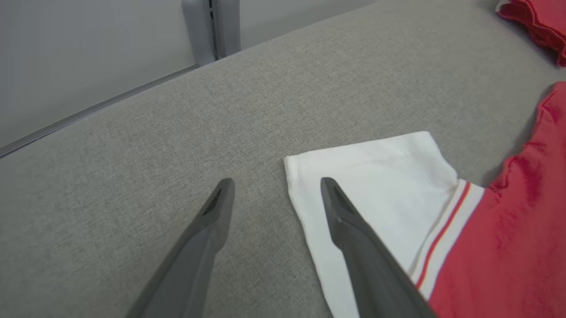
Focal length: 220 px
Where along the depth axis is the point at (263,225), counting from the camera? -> Approx. 14.2 cm
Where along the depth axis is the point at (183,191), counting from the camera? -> Approx. 14.3 cm
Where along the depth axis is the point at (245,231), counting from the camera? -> Approx. 13.9 cm
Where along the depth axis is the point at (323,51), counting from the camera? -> Approx. 21.3 cm
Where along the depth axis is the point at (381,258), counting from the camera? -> Approx. 6.6 cm
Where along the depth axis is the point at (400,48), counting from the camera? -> Approx. 23.2 cm
